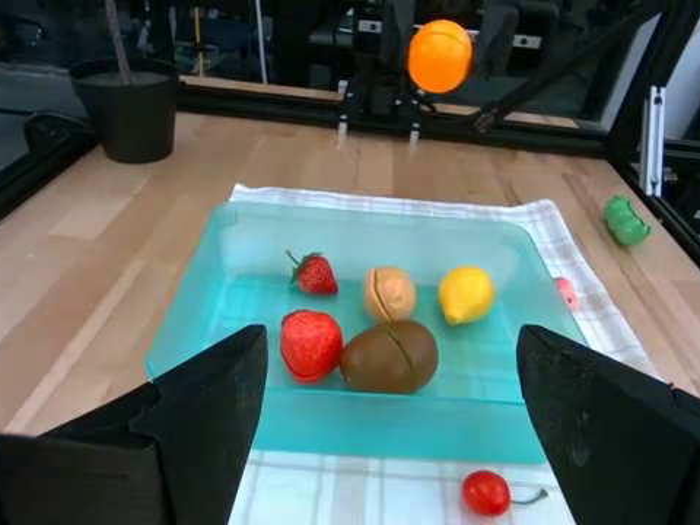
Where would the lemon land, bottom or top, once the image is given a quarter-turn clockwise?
Bottom
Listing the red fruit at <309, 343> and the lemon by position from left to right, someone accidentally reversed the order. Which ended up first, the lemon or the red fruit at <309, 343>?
The lemon
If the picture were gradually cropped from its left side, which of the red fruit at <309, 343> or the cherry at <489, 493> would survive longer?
The cherry
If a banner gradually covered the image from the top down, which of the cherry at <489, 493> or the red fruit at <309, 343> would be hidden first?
The red fruit
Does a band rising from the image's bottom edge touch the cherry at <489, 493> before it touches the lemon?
Yes
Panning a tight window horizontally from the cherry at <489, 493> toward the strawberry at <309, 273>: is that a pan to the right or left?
Left
